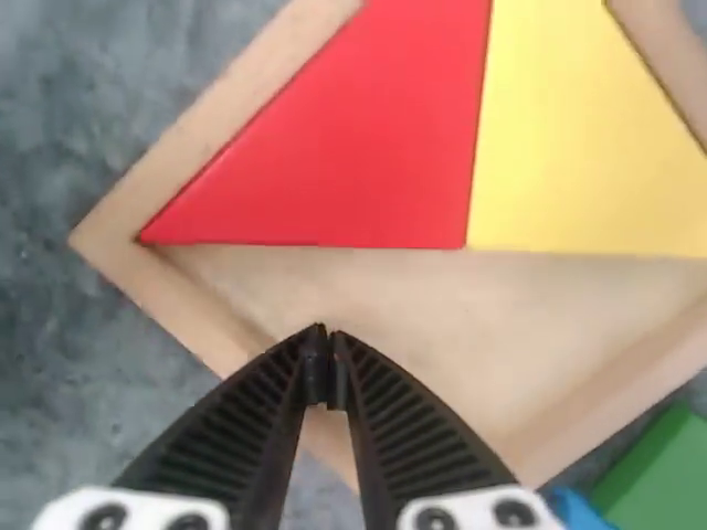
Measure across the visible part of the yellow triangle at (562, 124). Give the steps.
Actual span ≈ 4.5 cm
Edges: (480, 122), (688, 129)
Span in the image = √((688 - 480)² + (129 - 122)²) = 208 px
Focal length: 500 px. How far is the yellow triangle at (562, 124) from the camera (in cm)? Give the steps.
Depth = focal length · actual span / span in the image = 500 · 4.5 / 208 = 10.8 cm
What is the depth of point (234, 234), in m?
0.110
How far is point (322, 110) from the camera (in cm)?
10.4
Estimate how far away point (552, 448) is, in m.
0.124
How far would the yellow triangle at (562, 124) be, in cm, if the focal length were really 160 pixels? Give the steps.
Depth = focal length · actual span / span in the image = 160 · 4.5 / 208 = 3.5 cm
